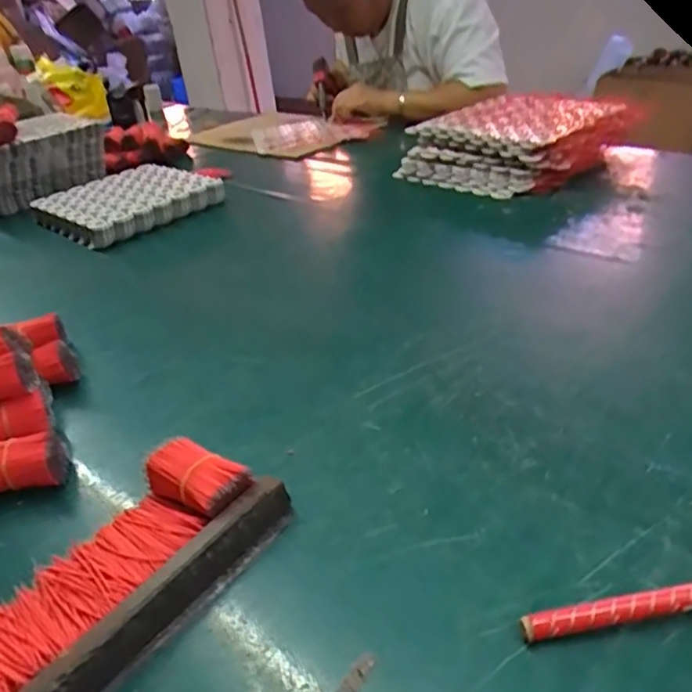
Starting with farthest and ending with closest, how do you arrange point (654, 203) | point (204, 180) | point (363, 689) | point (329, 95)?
point (329, 95) > point (204, 180) > point (654, 203) > point (363, 689)

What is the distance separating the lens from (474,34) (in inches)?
44.94

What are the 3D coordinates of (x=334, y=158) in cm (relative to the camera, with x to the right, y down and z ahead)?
(-2.6, -43.2, 138.6)

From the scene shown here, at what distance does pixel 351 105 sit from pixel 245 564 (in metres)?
1.069

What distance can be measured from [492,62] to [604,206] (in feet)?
1.849

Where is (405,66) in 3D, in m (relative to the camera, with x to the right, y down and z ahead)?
(0.123, -0.574, 1.234)

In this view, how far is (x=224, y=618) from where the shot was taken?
0.315m

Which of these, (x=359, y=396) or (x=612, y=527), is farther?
(x=359, y=396)

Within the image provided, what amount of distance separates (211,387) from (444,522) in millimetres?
235

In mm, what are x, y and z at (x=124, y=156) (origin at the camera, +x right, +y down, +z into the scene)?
(-409, -350, 1113)

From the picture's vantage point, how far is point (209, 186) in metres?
0.900

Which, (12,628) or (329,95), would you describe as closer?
(12,628)

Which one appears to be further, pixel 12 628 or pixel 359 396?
pixel 359 396

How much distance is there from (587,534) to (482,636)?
8.9cm

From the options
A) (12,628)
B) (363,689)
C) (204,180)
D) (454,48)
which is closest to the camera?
(363,689)

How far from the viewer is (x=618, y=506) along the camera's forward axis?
1.147 ft

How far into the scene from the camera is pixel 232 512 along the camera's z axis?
0.351 metres

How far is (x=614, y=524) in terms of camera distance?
34.0cm

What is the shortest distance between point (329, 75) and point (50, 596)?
49.94 inches

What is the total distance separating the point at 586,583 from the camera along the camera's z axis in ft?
1.017

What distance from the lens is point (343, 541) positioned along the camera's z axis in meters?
0.350

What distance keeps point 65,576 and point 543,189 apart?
2.367 feet

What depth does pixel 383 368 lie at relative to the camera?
1.629 feet
